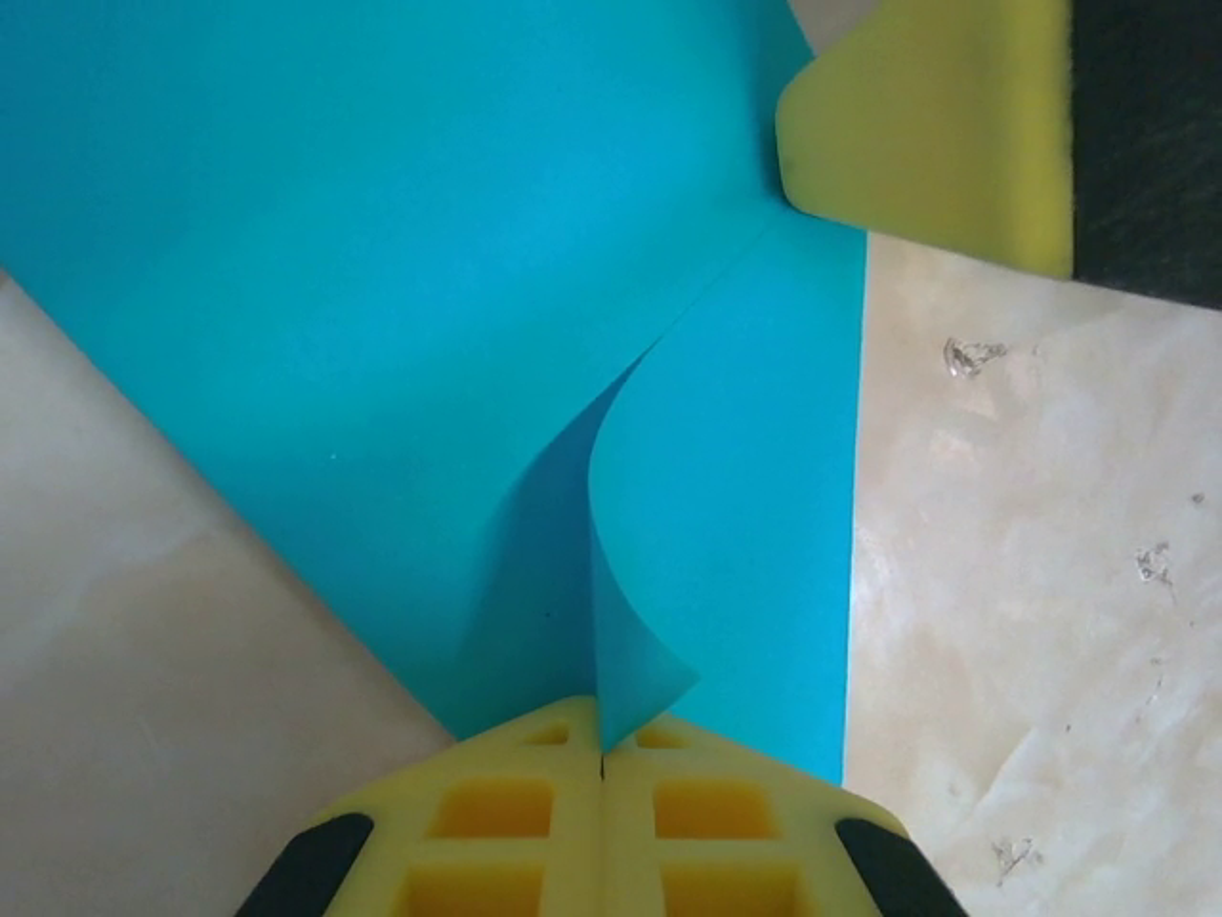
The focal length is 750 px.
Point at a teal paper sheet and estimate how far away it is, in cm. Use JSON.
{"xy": [382, 287], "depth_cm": 8.4}
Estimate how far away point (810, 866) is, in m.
0.058
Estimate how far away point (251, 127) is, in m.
0.079
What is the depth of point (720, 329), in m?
0.098
